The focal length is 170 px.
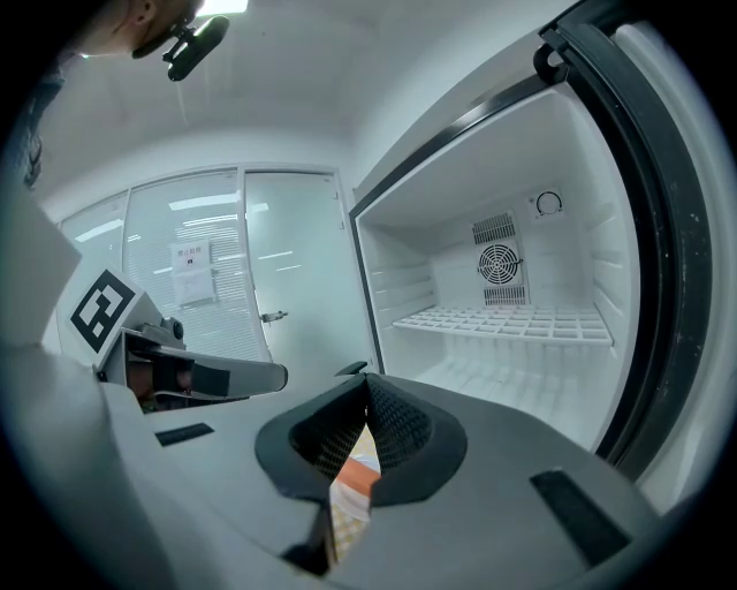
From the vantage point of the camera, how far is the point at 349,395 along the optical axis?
88 mm

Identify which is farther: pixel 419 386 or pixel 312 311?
pixel 312 311

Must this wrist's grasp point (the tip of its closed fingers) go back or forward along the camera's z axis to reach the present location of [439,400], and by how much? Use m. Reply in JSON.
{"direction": "back", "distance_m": 0.036}

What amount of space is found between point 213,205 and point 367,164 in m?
1.43

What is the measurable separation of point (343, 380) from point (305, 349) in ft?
4.79

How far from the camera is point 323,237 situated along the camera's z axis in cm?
155.4

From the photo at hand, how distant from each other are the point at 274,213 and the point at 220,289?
76.8 centimetres

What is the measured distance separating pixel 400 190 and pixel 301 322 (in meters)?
1.36

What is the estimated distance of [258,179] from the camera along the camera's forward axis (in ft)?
4.14

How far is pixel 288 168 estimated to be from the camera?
1.37 m

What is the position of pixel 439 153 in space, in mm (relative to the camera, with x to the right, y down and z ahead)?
(85, -164, 171)

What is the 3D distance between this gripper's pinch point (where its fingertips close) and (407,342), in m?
0.31

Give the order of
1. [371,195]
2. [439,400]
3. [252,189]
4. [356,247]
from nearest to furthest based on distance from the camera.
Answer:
[439,400], [371,195], [356,247], [252,189]

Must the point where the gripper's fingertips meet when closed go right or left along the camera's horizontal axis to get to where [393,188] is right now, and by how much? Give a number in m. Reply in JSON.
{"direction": "right", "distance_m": 0.045}

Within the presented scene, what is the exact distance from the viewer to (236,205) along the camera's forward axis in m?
1.15

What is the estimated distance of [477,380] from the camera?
0.33 meters

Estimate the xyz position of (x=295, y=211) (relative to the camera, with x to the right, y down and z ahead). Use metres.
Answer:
(-0.662, -0.710, 1.437)

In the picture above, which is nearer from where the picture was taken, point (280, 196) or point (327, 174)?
point (280, 196)

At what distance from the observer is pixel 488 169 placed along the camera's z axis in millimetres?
195

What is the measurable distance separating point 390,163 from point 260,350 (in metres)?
1.93

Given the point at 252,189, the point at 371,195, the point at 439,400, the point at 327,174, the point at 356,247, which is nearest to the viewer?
the point at 439,400

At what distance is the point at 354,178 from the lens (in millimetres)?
1715

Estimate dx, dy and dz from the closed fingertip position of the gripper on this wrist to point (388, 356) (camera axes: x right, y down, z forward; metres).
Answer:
(0.050, 0.091, 0.256)

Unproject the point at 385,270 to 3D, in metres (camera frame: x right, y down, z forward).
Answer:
(0.036, -0.043, 0.373)

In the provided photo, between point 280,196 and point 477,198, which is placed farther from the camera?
point 280,196

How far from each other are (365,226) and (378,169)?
1495mm

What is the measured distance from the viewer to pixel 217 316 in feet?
3.42
